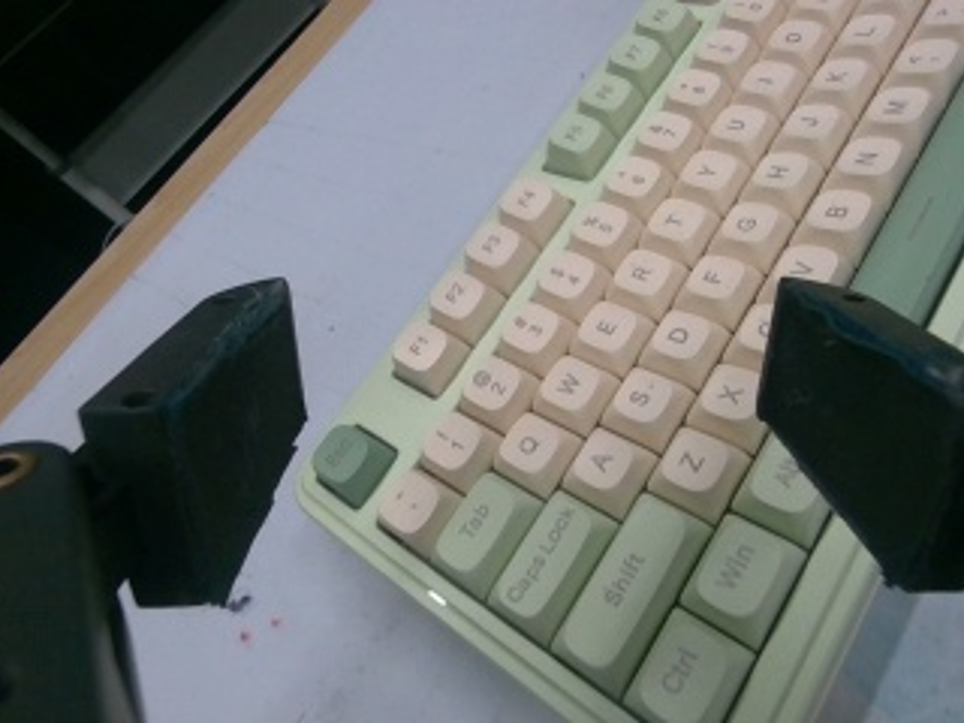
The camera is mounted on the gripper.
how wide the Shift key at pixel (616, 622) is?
17 millimeters

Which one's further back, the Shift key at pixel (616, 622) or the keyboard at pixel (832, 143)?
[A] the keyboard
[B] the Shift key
[A]

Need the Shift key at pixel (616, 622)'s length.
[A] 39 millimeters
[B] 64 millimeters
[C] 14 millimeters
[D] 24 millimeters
[A]

